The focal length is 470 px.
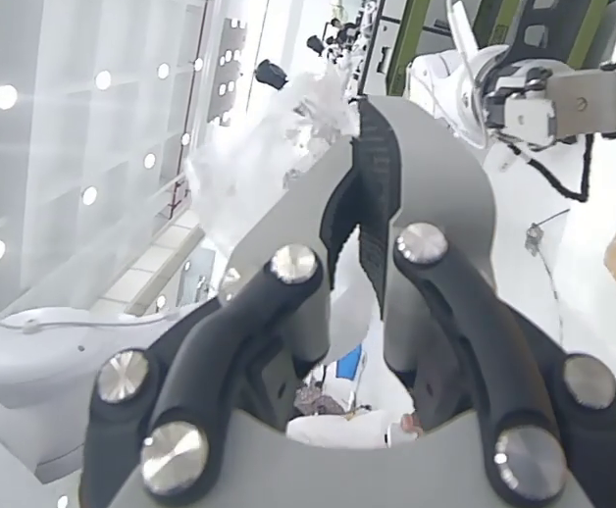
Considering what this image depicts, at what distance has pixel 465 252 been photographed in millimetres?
89

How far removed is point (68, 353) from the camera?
1.456 feet

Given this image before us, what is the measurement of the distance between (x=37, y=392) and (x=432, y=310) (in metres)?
0.432

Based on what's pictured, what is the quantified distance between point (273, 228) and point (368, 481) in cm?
4.9

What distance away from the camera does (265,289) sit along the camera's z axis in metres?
0.084

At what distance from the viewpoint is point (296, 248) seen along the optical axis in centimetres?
8.8

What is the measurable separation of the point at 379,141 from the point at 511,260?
219.6 centimetres

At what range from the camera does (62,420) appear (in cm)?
44.4

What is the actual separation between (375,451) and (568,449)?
0.085ft

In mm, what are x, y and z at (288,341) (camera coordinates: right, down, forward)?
(-4, 14, 86)

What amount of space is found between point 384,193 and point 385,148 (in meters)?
0.010

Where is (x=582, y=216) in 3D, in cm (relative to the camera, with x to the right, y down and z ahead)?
(36.9, -4.4, 60.4)

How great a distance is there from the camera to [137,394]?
7.6 centimetres

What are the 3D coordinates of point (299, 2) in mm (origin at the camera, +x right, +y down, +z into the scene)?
(-222, -3500, 6097)

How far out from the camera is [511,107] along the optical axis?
0.260 m

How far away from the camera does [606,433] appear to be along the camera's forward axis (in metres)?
0.064

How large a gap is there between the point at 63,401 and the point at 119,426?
1.369 ft

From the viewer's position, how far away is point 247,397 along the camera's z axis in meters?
0.079
